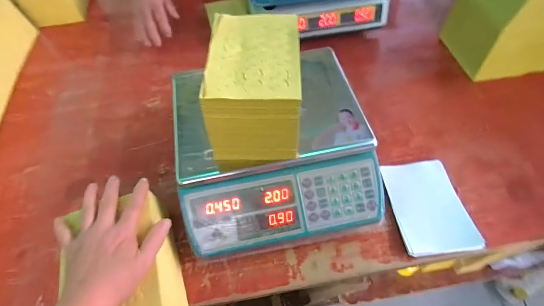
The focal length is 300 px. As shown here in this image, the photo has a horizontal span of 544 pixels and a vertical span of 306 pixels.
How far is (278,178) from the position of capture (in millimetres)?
438

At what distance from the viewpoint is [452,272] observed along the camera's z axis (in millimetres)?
898

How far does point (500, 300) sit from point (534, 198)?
96.6 centimetres

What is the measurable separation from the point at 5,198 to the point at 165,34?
456 mm

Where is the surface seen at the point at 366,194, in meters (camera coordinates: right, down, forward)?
(0.141, 0.062, 0.445)

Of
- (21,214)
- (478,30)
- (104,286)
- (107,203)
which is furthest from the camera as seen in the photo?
(478,30)

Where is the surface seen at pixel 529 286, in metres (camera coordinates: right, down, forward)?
(1.019, 0.530, 1.175)

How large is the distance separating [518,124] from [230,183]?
1.695 ft

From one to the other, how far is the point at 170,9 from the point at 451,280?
42.76 inches

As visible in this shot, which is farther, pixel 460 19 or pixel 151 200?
pixel 460 19

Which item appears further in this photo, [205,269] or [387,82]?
[387,82]

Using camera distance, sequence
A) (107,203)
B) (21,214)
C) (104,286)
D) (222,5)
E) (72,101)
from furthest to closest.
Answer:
(222,5) > (72,101) > (21,214) > (107,203) > (104,286)

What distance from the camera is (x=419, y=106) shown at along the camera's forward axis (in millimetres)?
596

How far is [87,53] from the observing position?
28.71 inches

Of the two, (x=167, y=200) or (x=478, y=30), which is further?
(x=478, y=30)

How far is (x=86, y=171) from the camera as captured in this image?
543 mm

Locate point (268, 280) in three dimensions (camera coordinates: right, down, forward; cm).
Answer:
(-0.4, 18.7, 43.5)

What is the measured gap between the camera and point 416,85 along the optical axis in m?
0.623

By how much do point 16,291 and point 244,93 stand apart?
461 mm

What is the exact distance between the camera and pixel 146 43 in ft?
2.309

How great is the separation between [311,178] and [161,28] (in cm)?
51.9

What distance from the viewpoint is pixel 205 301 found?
1.392ft

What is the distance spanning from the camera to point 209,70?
1.195 feet
